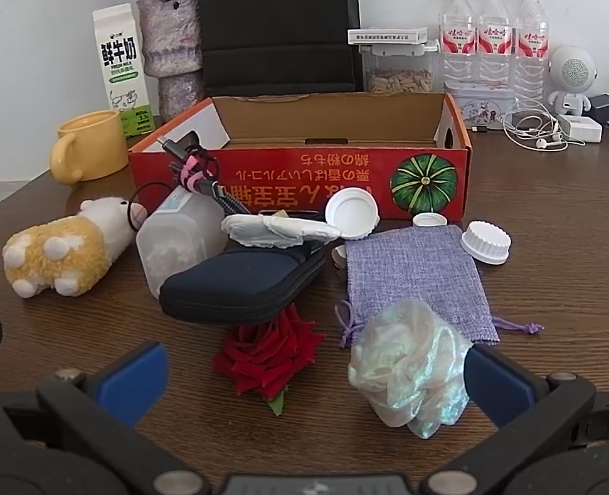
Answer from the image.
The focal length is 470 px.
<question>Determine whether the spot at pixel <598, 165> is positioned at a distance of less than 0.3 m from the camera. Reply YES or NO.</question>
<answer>NO</answer>
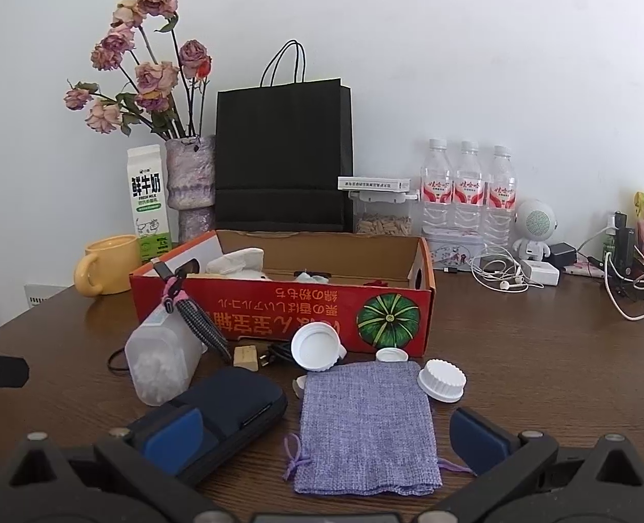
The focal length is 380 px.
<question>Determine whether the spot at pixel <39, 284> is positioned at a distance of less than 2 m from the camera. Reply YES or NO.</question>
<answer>YES</answer>
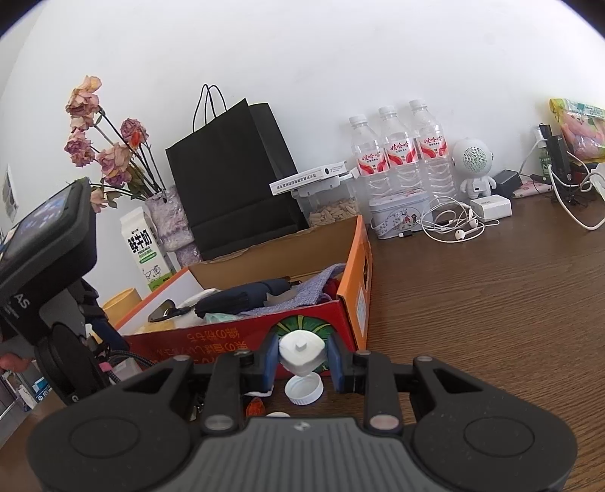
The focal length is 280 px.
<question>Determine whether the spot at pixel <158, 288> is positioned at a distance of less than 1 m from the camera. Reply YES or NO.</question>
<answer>YES</answer>
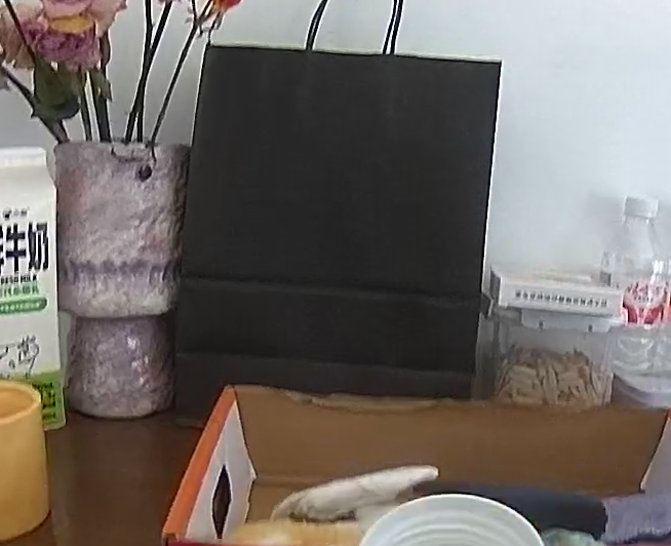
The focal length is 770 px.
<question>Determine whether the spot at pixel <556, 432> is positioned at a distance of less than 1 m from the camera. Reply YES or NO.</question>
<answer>YES</answer>
